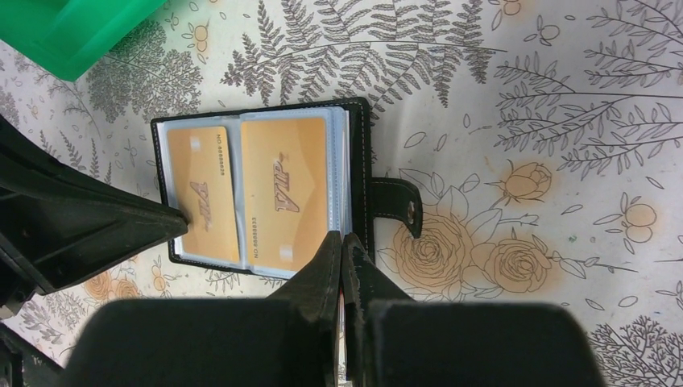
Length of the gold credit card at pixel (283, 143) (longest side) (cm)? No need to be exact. Looks like 8 cm.
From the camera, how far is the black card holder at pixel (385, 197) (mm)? Its depth is about 185 mm.
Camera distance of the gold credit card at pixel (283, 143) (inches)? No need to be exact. I'd say 8 in.
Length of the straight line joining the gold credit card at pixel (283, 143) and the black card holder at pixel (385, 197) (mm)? Estimated: 63 mm.
